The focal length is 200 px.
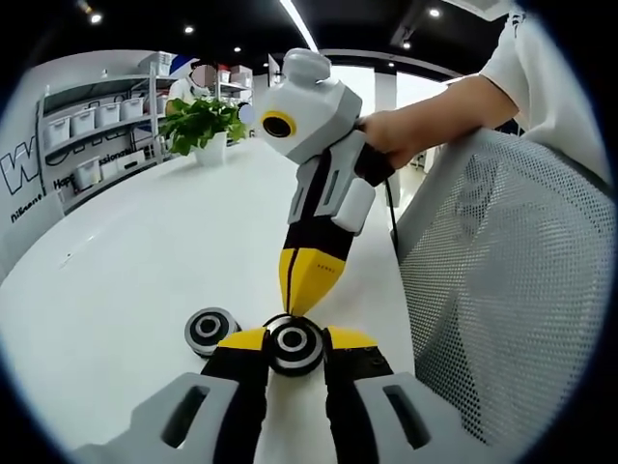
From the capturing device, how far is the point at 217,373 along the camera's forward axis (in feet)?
0.198

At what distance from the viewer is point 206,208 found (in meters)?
0.355

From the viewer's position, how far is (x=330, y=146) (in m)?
0.148

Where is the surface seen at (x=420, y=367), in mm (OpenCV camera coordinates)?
(104, 118, 132)

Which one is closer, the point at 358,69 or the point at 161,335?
the point at 161,335

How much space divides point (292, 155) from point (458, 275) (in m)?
0.193

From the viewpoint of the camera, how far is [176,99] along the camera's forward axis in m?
0.546

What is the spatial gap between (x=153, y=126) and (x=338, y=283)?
8.584 feet

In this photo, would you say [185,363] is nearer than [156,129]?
Yes

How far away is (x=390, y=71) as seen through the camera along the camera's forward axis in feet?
12.629

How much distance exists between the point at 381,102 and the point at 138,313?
239.48 inches

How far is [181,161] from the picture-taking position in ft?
2.969

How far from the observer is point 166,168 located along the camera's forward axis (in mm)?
801

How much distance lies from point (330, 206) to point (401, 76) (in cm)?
634.9

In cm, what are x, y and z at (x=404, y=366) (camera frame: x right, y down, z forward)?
(7.4, 9.7, 11.6)

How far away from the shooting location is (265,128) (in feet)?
0.466

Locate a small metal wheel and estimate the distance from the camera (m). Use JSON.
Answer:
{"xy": [296, 346], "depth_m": 0.119}

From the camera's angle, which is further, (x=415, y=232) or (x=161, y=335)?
(x=415, y=232)
